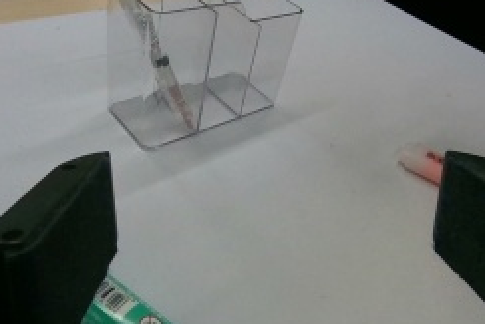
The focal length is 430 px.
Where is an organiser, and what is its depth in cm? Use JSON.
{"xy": [203, 22], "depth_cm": 25.4}
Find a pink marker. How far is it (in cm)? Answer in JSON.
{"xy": [422, 160], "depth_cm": 32.4}
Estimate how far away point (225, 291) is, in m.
0.224
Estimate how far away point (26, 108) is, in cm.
30.4
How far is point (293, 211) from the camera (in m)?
0.277
